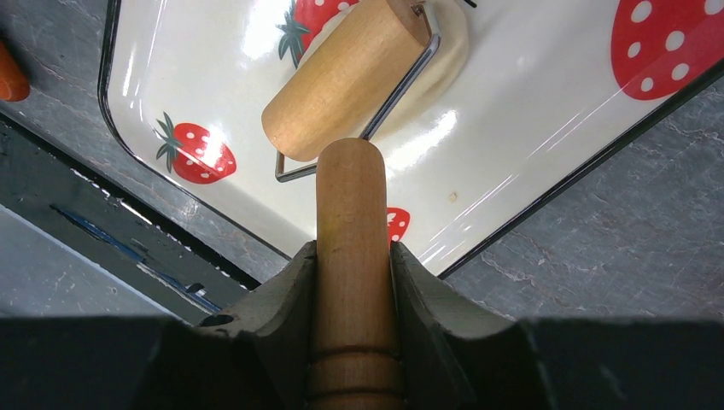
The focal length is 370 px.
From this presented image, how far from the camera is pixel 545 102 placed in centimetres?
19.1

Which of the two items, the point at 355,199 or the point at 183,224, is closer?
the point at 355,199

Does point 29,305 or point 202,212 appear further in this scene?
point 29,305

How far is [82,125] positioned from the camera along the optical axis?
289 millimetres

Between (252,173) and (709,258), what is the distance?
298 millimetres

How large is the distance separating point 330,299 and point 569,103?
0.528 feet

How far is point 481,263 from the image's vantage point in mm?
267

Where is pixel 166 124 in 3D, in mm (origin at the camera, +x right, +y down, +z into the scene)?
(-140, -59, 264)

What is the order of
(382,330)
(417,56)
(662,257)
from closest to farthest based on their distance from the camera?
(382,330), (417,56), (662,257)

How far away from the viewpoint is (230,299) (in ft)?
1.222

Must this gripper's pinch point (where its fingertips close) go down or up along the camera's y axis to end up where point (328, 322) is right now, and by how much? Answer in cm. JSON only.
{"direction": "down", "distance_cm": 1.7}

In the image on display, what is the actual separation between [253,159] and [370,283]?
0.575ft

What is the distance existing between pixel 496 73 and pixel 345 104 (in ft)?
0.267

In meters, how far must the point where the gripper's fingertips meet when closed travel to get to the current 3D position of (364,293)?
0.038

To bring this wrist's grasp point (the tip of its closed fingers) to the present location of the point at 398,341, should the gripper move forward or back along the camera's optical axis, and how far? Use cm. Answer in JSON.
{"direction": "back", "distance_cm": 5.3}

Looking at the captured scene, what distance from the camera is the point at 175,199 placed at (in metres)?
0.310

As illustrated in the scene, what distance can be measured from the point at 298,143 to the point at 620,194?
0.186 m

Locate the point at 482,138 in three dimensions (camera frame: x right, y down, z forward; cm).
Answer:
(7.0, -3.9, 21.1)

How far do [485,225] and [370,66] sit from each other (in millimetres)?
137

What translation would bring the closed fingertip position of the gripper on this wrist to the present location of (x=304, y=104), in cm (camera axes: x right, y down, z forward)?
(-2.6, -6.7, 3.0)

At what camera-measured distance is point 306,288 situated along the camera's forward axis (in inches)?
3.73

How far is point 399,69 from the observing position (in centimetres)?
16.2

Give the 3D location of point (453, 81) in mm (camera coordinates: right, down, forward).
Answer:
(50, -67, 197)

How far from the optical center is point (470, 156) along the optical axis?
0.219m

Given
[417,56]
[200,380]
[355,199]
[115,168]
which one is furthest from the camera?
[115,168]

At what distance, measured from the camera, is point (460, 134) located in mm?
213
